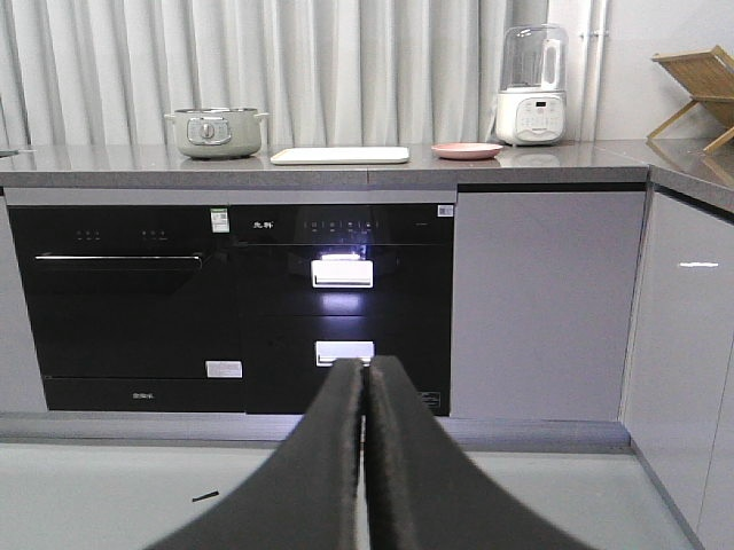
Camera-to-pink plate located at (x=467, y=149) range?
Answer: 1.6 meters
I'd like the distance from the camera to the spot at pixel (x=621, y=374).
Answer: 1.5 meters
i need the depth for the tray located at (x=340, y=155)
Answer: 1.6 meters
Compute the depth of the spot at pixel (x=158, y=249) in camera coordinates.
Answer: 1.5 meters
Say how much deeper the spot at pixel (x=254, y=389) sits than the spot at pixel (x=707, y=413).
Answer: 0.5 meters
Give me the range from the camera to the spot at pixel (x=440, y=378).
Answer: 1.6 meters
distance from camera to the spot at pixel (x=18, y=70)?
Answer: 2.0 meters
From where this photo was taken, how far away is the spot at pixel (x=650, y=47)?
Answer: 1.9 meters
